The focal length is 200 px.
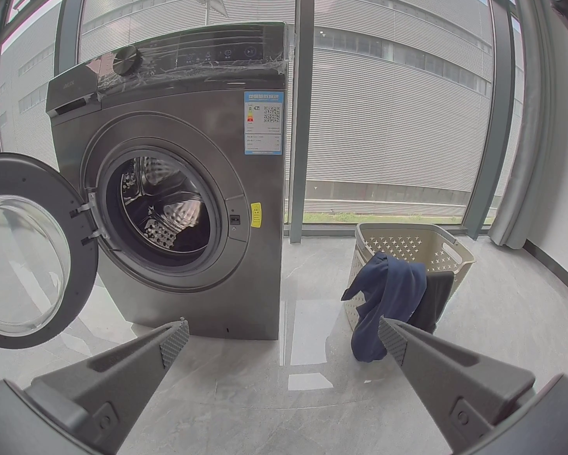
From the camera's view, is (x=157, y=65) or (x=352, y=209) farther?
(x=352, y=209)

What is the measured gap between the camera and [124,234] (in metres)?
0.46

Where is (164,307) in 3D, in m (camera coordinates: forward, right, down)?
(0.558, -0.377, 0.257)

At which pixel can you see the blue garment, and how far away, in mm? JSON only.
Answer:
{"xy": [388, 292], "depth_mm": 451}

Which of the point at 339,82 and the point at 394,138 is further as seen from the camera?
the point at 394,138

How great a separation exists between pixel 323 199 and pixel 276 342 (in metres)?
0.90

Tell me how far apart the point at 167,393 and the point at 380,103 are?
5.281 feet

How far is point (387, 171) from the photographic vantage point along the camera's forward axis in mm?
1203

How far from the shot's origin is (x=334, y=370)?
55.9 cm

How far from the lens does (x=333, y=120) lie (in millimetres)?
1037

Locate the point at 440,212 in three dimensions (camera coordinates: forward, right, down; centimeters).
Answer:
(138.2, 125.6, -10.8)

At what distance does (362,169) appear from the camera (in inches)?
46.84

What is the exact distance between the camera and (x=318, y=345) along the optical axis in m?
0.64

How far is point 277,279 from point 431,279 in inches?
16.57

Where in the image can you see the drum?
[163,207]

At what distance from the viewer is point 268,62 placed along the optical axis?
0.27 meters

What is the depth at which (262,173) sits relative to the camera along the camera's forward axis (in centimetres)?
36.8

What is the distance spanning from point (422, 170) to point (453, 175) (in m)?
0.33

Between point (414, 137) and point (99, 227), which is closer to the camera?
point (99, 227)
